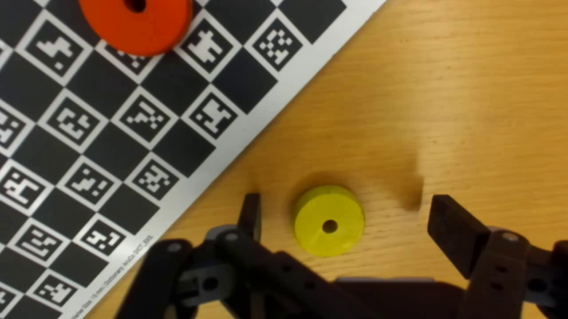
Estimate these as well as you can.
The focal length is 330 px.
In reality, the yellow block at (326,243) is 0.035 metres wide.
